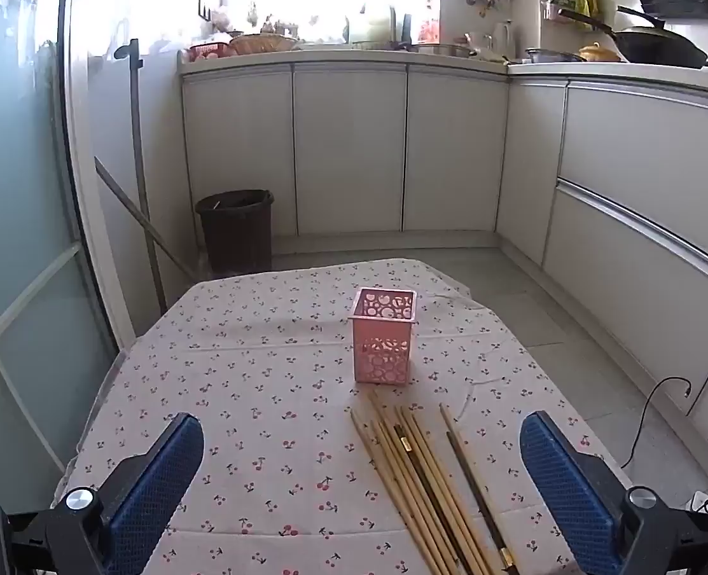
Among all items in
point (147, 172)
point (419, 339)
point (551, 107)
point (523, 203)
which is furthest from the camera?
point (523, 203)

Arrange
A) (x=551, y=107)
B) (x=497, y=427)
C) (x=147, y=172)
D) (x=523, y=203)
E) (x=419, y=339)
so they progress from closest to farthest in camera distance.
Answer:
(x=497, y=427), (x=419, y=339), (x=147, y=172), (x=551, y=107), (x=523, y=203)

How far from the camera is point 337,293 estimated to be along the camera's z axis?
699 mm

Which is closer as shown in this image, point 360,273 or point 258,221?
point 360,273

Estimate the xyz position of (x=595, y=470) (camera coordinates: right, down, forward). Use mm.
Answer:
(57, 42, 72)

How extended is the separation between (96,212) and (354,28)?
1.525 metres

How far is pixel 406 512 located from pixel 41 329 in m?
0.469

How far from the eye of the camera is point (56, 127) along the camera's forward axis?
0.391 meters

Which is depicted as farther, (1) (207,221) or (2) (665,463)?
(1) (207,221)

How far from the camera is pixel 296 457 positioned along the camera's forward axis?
0.385 metres

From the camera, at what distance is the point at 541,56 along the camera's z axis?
44.51 inches

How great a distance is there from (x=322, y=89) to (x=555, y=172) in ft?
2.701

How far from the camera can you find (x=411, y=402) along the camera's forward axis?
1.510 ft

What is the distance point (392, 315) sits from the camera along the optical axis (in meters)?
0.507

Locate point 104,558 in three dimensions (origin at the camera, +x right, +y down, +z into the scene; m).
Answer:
(-0.052, 0.054, 0.053)

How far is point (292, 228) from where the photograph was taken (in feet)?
4.819

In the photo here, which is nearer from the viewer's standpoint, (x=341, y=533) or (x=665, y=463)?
(x=341, y=533)

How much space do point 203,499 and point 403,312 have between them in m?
0.319

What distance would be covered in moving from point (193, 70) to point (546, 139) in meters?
1.208

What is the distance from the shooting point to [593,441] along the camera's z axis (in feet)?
1.244

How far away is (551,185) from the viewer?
1.122 meters

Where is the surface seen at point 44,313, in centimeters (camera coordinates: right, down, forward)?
(-39.3, 2.6, 38.3)

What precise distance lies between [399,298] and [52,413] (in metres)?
0.476
